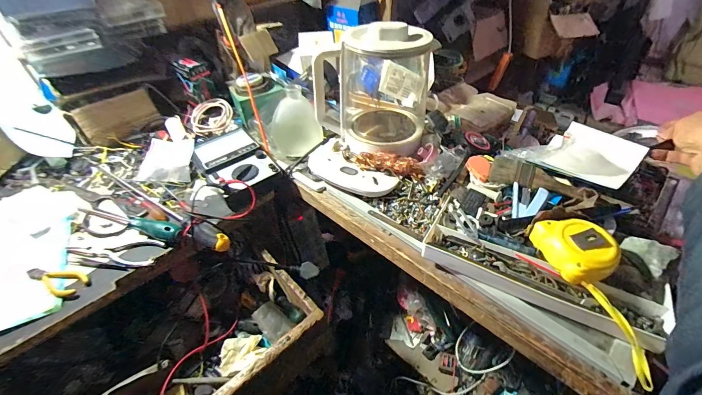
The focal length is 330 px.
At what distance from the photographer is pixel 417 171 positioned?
0.526 meters

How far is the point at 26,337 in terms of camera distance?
1.386 feet

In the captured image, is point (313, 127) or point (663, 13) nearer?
point (313, 127)

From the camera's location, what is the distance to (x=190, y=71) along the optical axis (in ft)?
2.285

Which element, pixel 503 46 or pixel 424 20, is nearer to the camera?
pixel 424 20

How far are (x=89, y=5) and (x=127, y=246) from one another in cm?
43.3

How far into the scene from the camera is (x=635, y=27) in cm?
156.0

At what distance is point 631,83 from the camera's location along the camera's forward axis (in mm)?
1696

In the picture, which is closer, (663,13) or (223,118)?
(223,118)

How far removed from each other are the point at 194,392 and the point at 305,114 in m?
0.498

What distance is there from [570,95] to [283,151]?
69.14 inches

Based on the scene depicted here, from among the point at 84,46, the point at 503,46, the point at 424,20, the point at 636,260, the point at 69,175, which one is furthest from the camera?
the point at 503,46

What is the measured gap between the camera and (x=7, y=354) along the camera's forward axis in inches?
16.51

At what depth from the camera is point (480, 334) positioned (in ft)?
2.280

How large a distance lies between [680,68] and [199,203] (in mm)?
2576

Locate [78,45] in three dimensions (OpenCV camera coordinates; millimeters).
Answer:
(-471, -263, 588)

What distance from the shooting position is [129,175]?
25.60 inches

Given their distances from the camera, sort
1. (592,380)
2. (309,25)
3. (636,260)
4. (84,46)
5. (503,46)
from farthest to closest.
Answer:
(503,46) > (309,25) > (84,46) > (636,260) > (592,380)

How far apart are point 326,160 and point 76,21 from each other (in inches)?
19.36

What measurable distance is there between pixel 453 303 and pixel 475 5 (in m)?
1.264

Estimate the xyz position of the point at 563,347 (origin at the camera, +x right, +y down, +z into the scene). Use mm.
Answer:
(230, 162, 344)

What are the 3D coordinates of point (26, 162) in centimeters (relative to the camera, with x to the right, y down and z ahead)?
(-63.6, -6.8, 66.9)

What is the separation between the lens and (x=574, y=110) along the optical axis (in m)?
1.741
